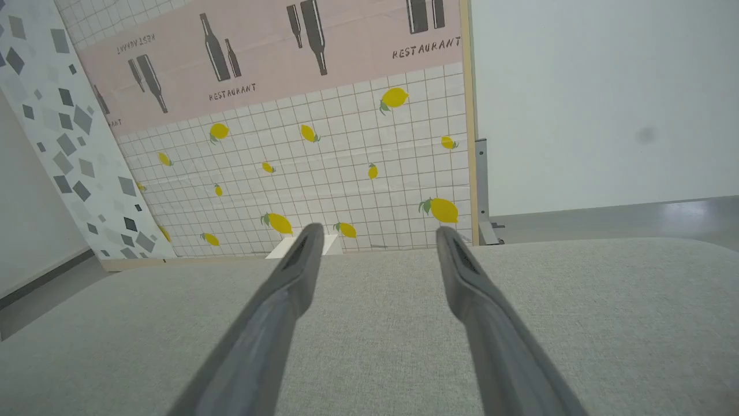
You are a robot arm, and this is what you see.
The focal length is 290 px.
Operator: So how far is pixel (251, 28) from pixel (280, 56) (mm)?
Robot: 109 millimeters
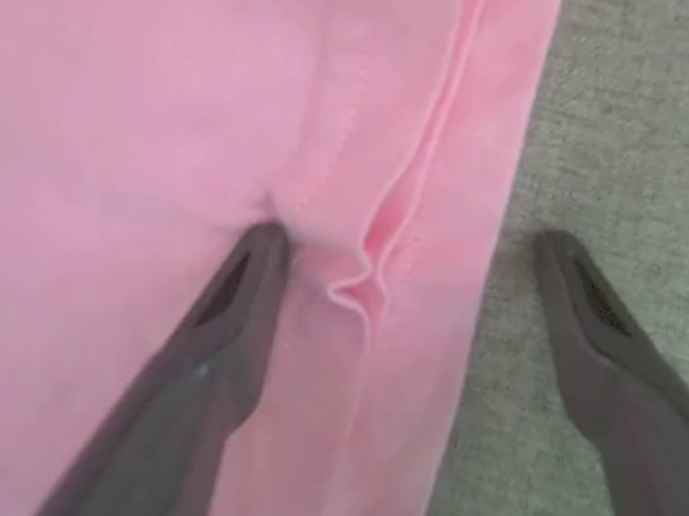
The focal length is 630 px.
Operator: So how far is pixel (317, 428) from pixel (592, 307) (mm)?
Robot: 45 millimeters
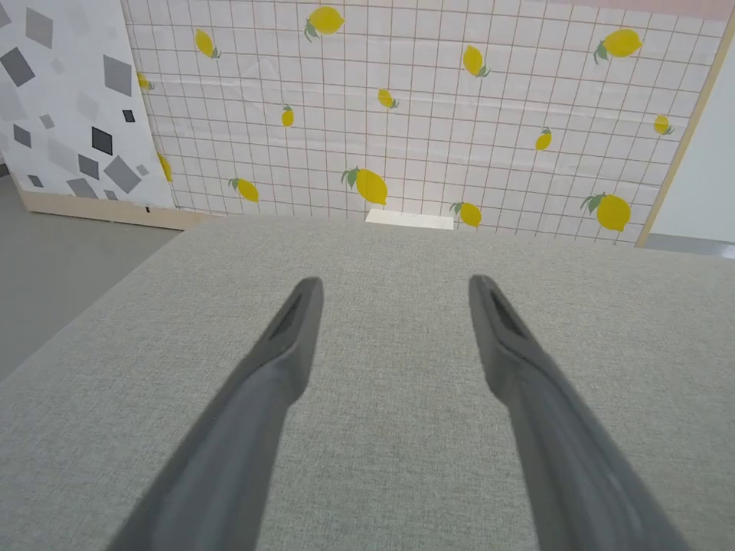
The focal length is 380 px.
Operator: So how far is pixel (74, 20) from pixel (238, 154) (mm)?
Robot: 450 millimeters
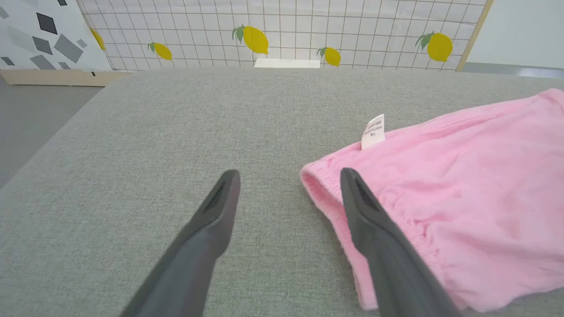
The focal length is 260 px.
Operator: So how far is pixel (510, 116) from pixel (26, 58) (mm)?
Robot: 1425 millimeters
